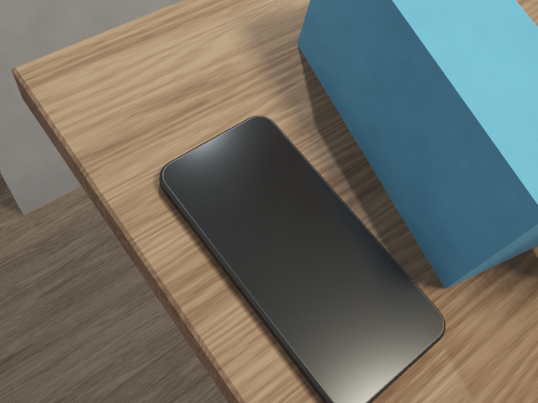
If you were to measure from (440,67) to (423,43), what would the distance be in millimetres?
14

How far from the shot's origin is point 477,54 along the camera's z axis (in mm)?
239

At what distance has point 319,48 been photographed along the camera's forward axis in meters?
0.319

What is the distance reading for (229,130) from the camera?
11.59 inches

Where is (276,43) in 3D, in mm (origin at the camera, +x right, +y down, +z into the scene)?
(5, -97, 339)

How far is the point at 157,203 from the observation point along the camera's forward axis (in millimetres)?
277

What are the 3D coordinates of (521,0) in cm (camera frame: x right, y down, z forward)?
(18.1, -14.4, 39.5)

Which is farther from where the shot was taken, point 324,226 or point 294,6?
point 294,6

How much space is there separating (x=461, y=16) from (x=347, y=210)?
0.346ft

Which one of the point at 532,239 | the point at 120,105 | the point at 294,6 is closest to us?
the point at 532,239

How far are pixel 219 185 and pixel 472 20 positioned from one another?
0.462ft

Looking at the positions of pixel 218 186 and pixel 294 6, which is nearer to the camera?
pixel 218 186

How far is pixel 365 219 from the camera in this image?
11.53 inches

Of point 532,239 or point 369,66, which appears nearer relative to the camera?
point 532,239

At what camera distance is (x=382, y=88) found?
0.275 meters

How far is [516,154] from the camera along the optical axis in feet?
0.715

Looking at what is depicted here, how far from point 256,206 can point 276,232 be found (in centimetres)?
1.7

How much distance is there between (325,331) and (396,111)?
4.38 inches

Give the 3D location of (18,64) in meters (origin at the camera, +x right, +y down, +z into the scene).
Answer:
(-0.343, -0.189, 0.759)

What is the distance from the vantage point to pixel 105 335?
0.991m

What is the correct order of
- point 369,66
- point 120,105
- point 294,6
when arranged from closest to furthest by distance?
point 369,66 → point 120,105 → point 294,6

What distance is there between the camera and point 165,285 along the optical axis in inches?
10.21

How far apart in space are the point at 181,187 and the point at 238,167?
0.031 meters
